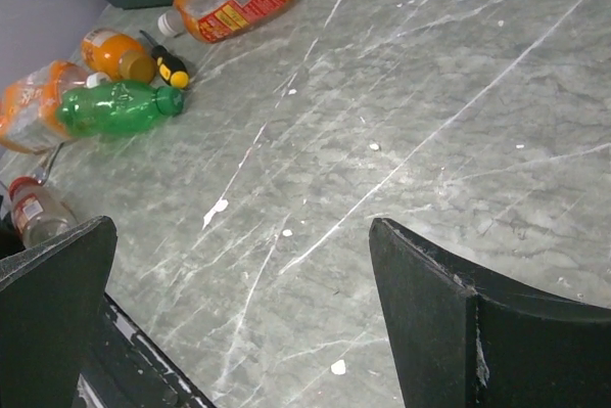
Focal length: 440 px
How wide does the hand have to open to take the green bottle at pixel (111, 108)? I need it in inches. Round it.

Roughly 2 in.

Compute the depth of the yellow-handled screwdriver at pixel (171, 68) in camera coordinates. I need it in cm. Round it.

About 51 cm from the camera.

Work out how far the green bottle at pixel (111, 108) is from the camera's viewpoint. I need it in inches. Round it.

That's 20 in.

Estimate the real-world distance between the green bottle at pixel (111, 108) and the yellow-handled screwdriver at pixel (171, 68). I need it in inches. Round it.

Just about 3 in.

